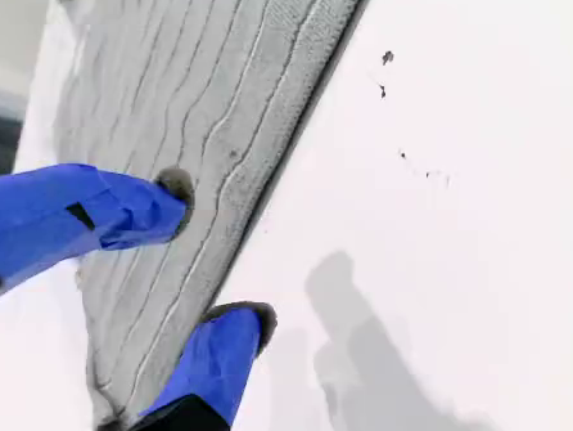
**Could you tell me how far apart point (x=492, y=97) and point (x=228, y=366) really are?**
~3.3 in

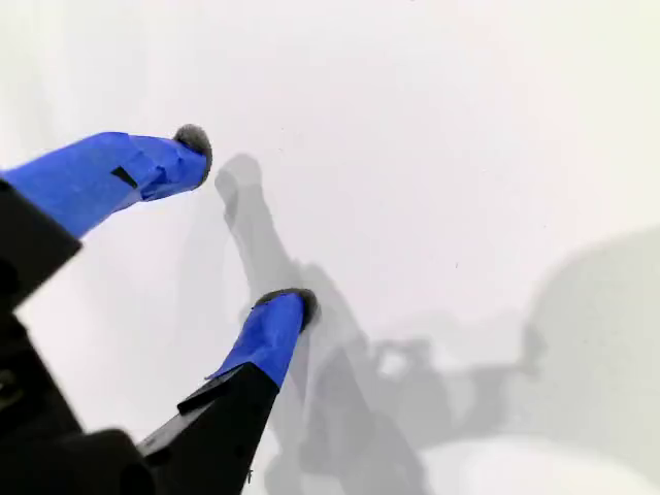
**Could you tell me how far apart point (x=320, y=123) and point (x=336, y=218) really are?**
~1.2 in

